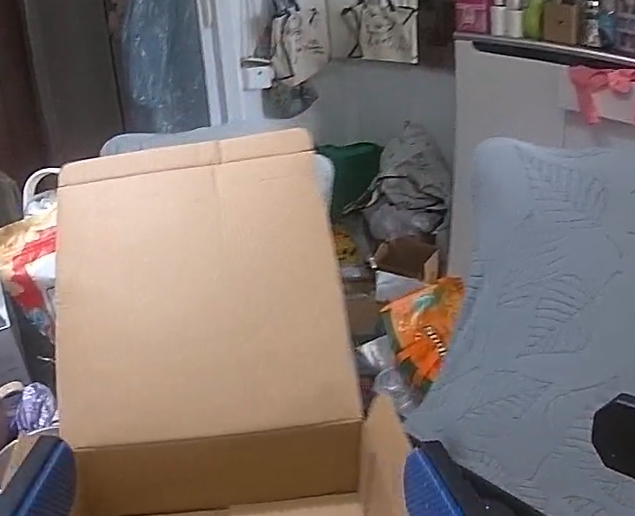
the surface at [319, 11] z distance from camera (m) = 2.136
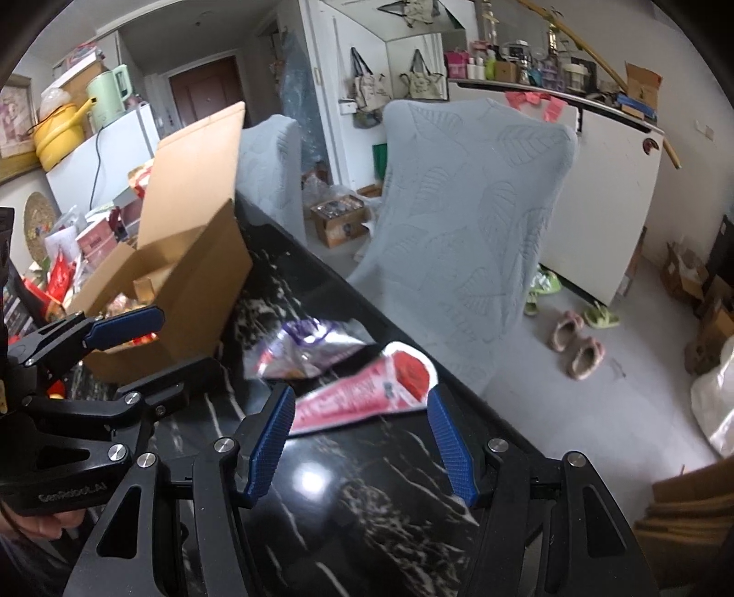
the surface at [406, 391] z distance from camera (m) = 0.233
